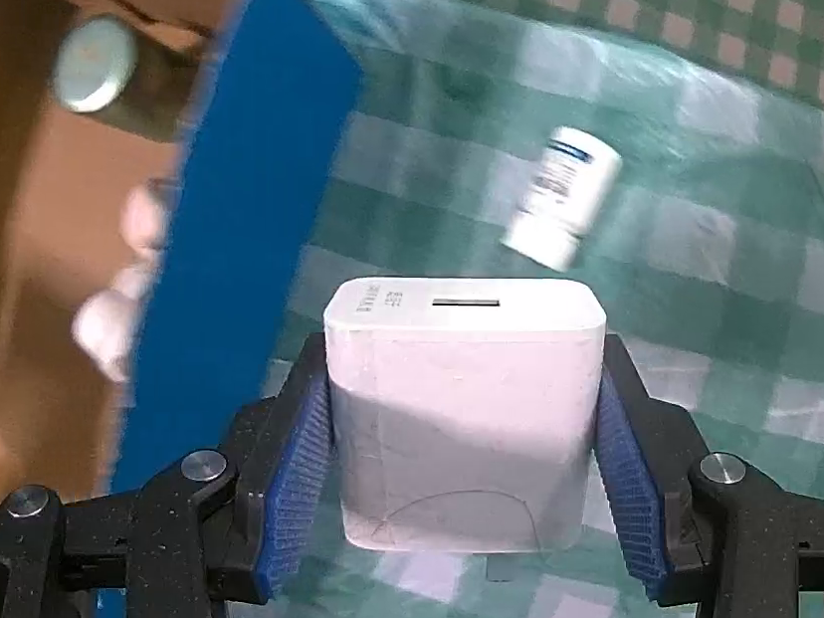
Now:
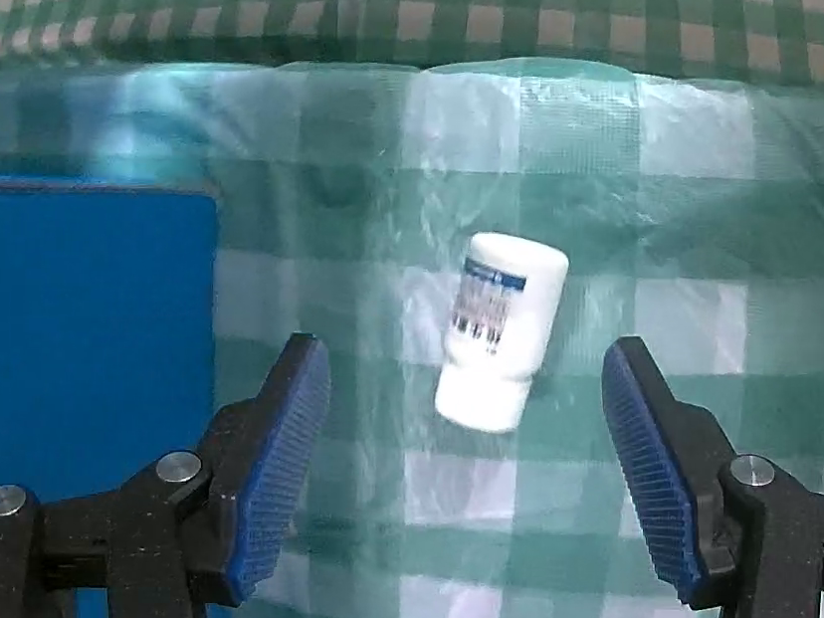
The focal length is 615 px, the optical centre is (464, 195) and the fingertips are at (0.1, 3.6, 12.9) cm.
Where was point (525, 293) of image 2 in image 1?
[589, 167]
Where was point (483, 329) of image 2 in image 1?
[555, 185]
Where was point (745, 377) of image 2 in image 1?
[726, 289]
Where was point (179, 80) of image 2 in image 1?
out of view
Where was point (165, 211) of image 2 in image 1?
[343, 61]
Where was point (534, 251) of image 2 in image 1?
[599, 144]
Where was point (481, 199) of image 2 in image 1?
[564, 115]
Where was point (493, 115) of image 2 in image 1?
[583, 62]
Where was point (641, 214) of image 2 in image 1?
[671, 149]
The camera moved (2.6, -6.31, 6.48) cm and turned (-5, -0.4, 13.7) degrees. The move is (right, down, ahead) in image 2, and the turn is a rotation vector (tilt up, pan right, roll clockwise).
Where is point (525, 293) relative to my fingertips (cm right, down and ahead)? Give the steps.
Match in image 1: (589, 167)
Lens distortion: small
Without the rotation = (589, 167) rotated by (5, 0.4, -13.7) degrees = (578, 84)
Shift in y = 84 − 293 = -209 px
Pixels from centre = 84 − 195 = -111 px
Depth = (focal length × move down − pixels from centre × move ahead) / shift = (615 × (-6.31) − (-111) × 6.48) / (-209) = (-3880.65 − (-719.28)) / (-209) = -3161.37 / (-209) = 15.1 cm
Right of the camera = (x − centre x) × depth / focal length = (525 − 464) × 15.1 / 615 = 1.5 cm
Down from the camera = (y − centre y) × depth / focal length = (293 − 195) × 15.1 / 615 = 2.4 cm
Offset = (right, down, depth) − fingertips = (1.5, 2.4, 15.1) − (0.1, 3.6, 12.9) = (1.4, -1.2, 2.2) cm
Is that point where the fingertips would close? no
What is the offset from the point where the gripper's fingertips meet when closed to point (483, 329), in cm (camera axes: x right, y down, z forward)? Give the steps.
Match in image 1: (555, 185)
Lens distortion: small
Without the rotation = (555, 185) rotated by (5, 0.4, -13.7) degrees = (549, 110)
Shift in y = 110 − 329 = -219 px
Pixels from centre = 110 − 195 = -85 px
Depth = (focal length × move down − pixels from centre × move ahead) / shift = (615 × (-6.31) − (-85) × 6.48) / (-219) = (-3880.65 − (-550.8)) / (-219) = -3329.85 / (-219) = 15.2 cm
Right of the camera = (x − centre x) × depth / focal length = (483 − 464) × 15.2 / 615 = 0.5 cm
Down from the camera = (y − centre y) × depth / focal length = (329 − 195) × 15.2 / 615 = 3.3 cm
Offset = (right, down, depth) − fingertips = (0.5, 3.3, 15.2) − (0.1, 3.6, 12.9) = (0.4, -0.3, 2.3) cm
Is that point where the fingertips would close? no
